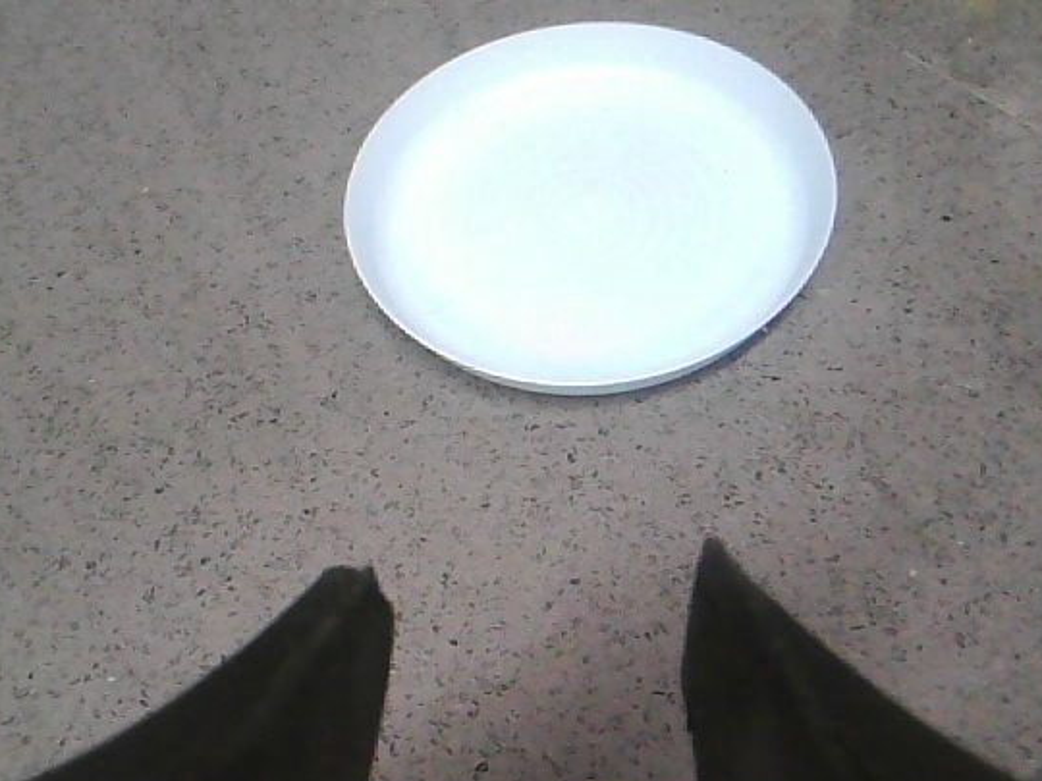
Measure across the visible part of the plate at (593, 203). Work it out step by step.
Real size ≈ 18.2 cm
Edge pixels: (344, 209), (836, 209)
Size in the image = 836 − 344 = 492 px
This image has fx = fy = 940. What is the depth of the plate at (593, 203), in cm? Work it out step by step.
Distance from the camera = focal length × real size ÷ size in the image = 940 × 18.2 ÷ 492 = 34.8 cm
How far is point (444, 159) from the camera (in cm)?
39.0
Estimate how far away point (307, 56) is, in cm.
44.3
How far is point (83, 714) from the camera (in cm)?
28.8
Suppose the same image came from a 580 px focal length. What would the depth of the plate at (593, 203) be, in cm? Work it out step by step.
Distance from the camera = focal length × real size ÷ size in the image = 580 × 18.2 ÷ 492 = 21.5 cm
